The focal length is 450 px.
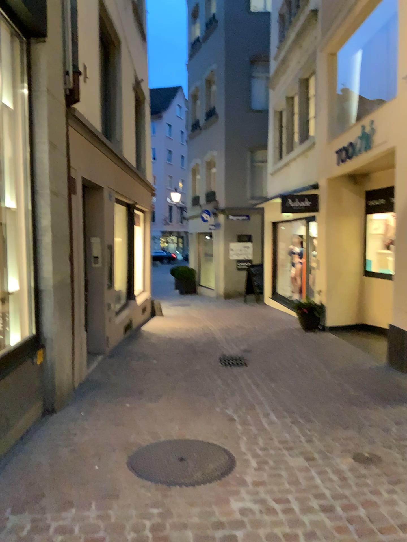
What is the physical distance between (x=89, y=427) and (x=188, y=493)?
4.50ft

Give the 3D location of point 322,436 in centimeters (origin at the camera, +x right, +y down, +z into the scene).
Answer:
(94, 134, 354)

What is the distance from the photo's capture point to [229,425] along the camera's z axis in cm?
378

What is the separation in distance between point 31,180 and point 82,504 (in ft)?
8.54

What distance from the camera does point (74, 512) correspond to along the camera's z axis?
2.41 metres

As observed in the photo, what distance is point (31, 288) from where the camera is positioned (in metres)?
3.89

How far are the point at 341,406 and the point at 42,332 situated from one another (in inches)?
111

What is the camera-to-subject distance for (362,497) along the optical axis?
8.35ft

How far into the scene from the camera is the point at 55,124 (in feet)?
12.6

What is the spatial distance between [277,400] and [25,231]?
2.83 m

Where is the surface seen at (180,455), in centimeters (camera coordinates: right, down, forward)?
(-15, 131, 309)

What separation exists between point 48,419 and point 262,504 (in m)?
2.12

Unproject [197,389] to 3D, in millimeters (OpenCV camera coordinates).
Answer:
(-59, 1333, 4816)

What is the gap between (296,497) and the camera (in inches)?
101

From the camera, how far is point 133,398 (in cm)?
455

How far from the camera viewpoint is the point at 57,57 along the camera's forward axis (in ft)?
12.4

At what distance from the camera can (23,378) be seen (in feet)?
11.2
